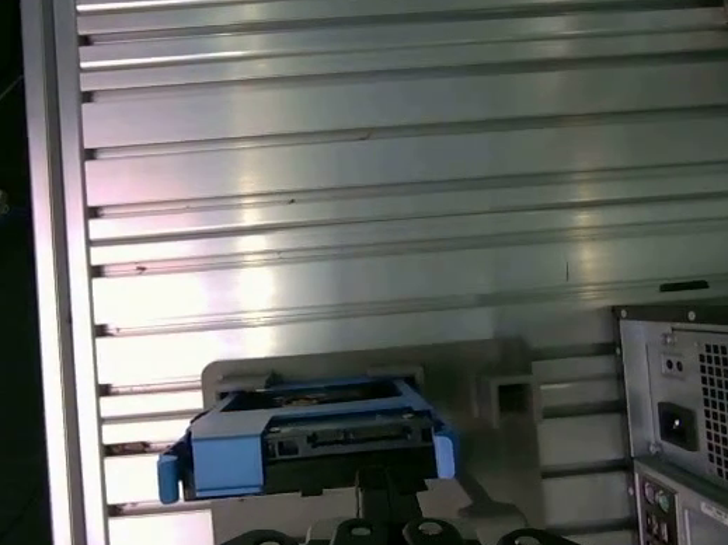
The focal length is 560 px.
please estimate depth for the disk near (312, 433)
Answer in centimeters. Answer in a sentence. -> The camera sees the disk near (312, 433) at a depth of 21.8 cm.
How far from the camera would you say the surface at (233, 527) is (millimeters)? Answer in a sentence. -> From the viewpoint of this photo, the surface at (233, 527) is 353 mm away.
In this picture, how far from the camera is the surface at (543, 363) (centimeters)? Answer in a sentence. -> From the lens, the surface at (543, 363) is about 38.0 cm away.
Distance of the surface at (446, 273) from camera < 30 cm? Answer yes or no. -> no
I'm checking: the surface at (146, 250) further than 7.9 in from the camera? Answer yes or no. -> yes
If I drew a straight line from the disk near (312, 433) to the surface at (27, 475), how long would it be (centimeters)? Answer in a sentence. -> The distance from the disk near (312, 433) to the surface at (27, 475) is 121.0 cm.
